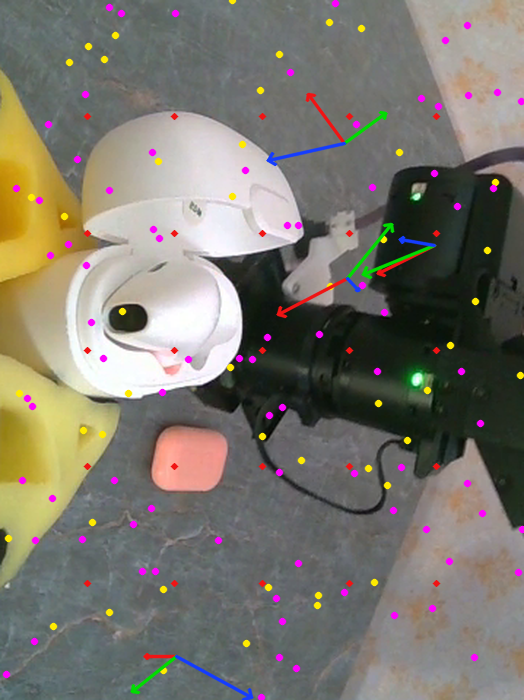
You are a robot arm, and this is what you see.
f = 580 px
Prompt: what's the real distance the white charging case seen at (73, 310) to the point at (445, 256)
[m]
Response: 0.213

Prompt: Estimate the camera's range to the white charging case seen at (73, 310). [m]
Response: 0.069

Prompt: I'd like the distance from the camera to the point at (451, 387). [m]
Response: 0.224

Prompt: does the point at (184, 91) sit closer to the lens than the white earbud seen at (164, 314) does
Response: No.

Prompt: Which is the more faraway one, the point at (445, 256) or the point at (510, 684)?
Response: point at (510, 684)

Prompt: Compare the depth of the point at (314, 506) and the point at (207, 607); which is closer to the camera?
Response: point at (207, 607)

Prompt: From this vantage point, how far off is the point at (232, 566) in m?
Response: 0.481

